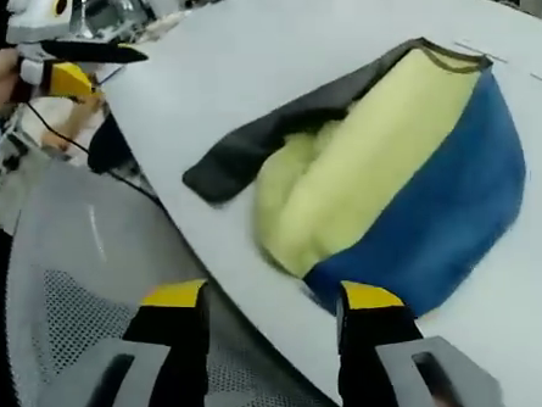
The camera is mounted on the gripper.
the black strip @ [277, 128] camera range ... 293 mm
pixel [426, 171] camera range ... 214 mm
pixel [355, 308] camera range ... 83 mm
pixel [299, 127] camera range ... 287 mm
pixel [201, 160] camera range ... 330 mm
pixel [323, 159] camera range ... 223 mm
